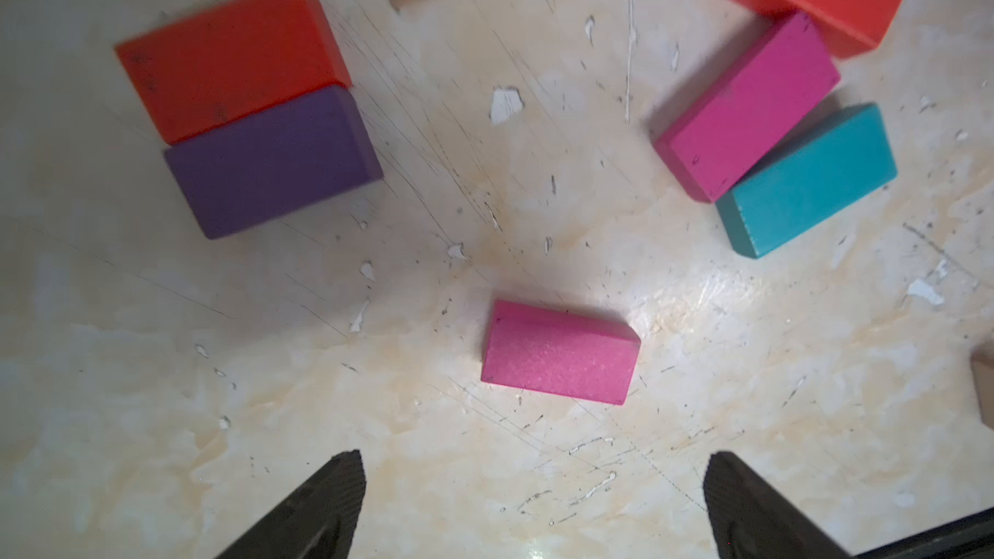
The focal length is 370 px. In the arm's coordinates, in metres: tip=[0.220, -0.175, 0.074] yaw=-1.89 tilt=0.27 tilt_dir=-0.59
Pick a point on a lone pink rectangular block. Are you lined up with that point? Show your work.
Lone pink rectangular block: pixel (560, 353)
Spot straight below the gripper: (520, 375)
Error right in the picture ≈ 0.016 m
Error up in the picture ≈ 0.008 m
Picture right, in the arm's axes = (cos(yaw), sin(yaw)) = (cos(-1.89), sin(-1.89)) = (-0.314, -0.949)
Picture up, in the arm's axes = (-sin(yaw), cos(yaw)) = (0.949, -0.314)
Move = error right * picture right + error up * picture up = 0.016 * (-0.314, -0.949) + 0.008 * (0.949, -0.314) = (0.003, -0.018) m
New position = tip + move = (0.220, -0.175) + (0.003, -0.018) = (0.223, -0.193) m
Length of the move = sqrt(0.003^2 + (-0.018)^2) = 0.018 m
Lined up (within 0.02 m)? 0.018 < 0.02, so yes
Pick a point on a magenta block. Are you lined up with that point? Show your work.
Magenta block: pixel (747, 119)
Spot straight below the gripper: (520, 375)
Error right in the picture ≈ 0.083 m
Error up in the picture ≈ 0.091 m
Picture right, in the arm's axes = (cos(yaw), sin(yaw)) = (cos(-1.89), sin(-1.89)) = (-0.314, -0.949)
Picture up, in the arm's axes = (-sin(yaw), cos(yaw)) = (0.949, -0.314)
Move = error right * picture right + error up * picture up = 0.083 * (-0.314, -0.949) + 0.091 * (0.949, -0.314) = (0.060, -0.107) m
New position = tip + move = (0.220, -0.175) + (0.060, -0.107) = (0.280, -0.282) m
Length of the move = sqrt(0.060^2 + (-0.107)^2) = 0.123 m
Lined up (within 0.02 m)? 0.123 >= 0.02, so no
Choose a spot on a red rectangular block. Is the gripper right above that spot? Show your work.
Red rectangular block: pixel (233, 55)
Spot straight below the gripper: (520, 375)
Error right in the picture ≈ -0.089 m
Error up in the picture ≈ 0.107 m
Picture right, in the arm's axes = (cos(yaw), sin(yaw)) = (cos(-1.89), sin(-1.89)) = (-0.314, -0.949)
Picture up, in the arm's axes = (-sin(yaw), cos(yaw)) = (0.949, -0.314)
Move = error right * picture right + error up * picture up = -0.089 * (-0.314, -0.949) + 0.107 * (0.949, -0.314) = (0.129, 0.051) m
New position = tip + move = (0.220, -0.175) + (0.129, 0.051) = (0.349, -0.124) m
Length of the move = sqrt(0.129^2 + 0.051^2) = 0.139 m
Lined up (within 0.02 m)? 0.139 >= 0.02, so no
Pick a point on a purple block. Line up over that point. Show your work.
Purple block: pixel (272, 162)
Spot straight below the gripper: (520, 375)
Error right in the picture ≈ -0.081 m
Error up in the picture ≈ 0.076 m
Picture right, in the arm's axes = (cos(yaw), sin(yaw)) = (cos(-1.89), sin(-1.89)) = (-0.314, -0.949)
Picture up, in the arm's axes = (-sin(yaw), cos(yaw)) = (0.949, -0.314)
Move = error right * picture right + error up * picture up = -0.081 * (-0.314, -0.949) + 0.076 * (0.949, -0.314) = (0.098, 0.053) m
New position = tip + move = (0.220, -0.175) + (0.098, 0.053) = (0.318, -0.122) m
Length of the move = sqrt(0.098^2 + 0.053^2) = 0.111 m
Already lined up (within 0.02 m)? 0.111 >= 0.02, so no
